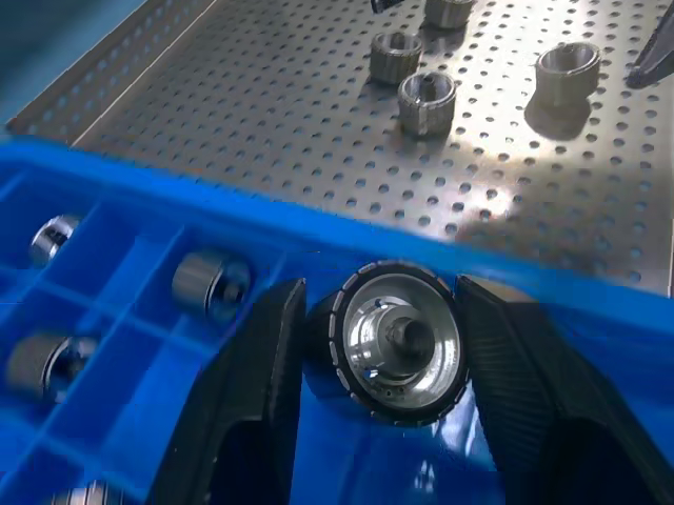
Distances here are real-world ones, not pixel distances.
The Euclidean distance from the point at (217, 112) to the point at (459, 205) measures 20 cm.
The camera sees the point at (217, 112) at a depth of 31 cm.
In camera coordinates, the point at (497, 210) has a depth of 23 cm.
The z-distance from the camera to the point at (129, 188) is 19 cm.
The z-distance from the camera to the point at (459, 205) is 24 cm.
